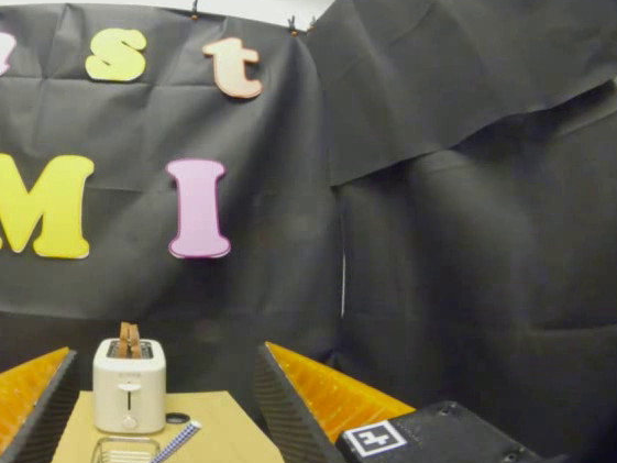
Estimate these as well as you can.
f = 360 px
In this photo, does pixel [211, 161] lie less than 230 cm from the point the shot was taken from? Answer yes or no.
=> Yes.
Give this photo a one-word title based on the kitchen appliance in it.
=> Toaster
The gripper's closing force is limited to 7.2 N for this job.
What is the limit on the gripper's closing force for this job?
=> The gripper's closing force is limited to 7.2 N.
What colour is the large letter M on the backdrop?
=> Yellow
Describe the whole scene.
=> A small white kitchen appliance with brown slices sticking out of its top stands on a light wooden surface, with a few small items nearby. Behind it hangs dark sheeting decorated with colourful cut-out letters. Orange and black gripper fingers show at the lower edges of the view.
